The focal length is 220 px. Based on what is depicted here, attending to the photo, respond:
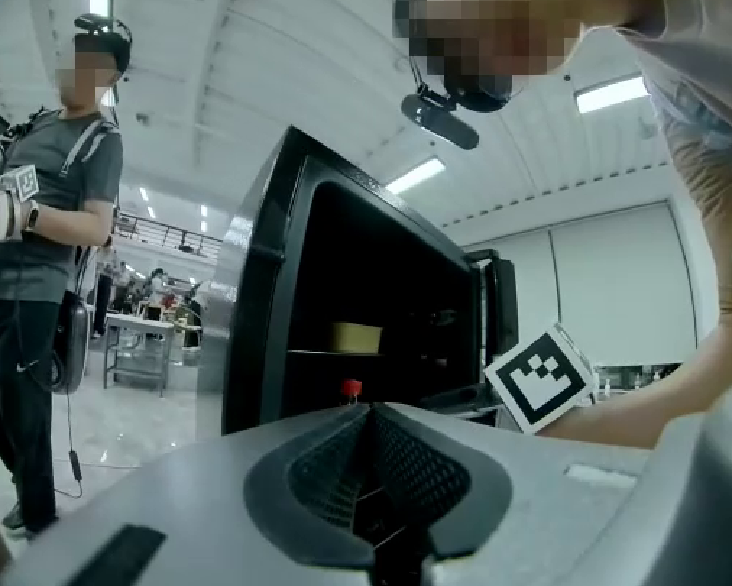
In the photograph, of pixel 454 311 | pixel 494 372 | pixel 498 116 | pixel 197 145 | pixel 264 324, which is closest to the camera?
pixel 264 324

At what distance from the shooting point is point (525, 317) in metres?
2.712

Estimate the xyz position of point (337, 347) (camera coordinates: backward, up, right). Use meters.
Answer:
(-0.364, -0.094, -0.048)

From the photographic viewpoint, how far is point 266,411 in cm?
11.5

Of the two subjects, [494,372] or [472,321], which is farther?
[472,321]

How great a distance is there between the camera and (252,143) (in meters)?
2.128

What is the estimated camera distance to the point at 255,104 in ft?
5.343

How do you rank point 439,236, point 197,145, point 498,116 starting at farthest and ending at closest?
point 197,145
point 498,116
point 439,236

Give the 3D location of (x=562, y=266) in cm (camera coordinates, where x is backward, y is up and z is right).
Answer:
(-243.7, 36.7, 275.3)

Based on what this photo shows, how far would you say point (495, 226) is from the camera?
3.081 m

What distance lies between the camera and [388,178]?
8.694 ft

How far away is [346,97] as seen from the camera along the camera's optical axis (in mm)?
1605

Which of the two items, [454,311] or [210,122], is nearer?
[454,311]

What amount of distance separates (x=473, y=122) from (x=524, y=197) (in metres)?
1.617

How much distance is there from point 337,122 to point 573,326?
3756 mm

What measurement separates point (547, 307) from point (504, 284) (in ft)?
10.327

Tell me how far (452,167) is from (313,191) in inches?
111.46

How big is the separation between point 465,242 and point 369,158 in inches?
83.04

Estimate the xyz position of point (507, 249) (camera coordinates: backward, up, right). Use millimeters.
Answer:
(-3068, 692, 2236)

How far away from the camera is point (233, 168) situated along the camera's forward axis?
8.186 feet

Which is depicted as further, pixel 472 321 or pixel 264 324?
pixel 472 321

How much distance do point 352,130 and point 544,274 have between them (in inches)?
123.67

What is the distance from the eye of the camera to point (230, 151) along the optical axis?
2.194 m
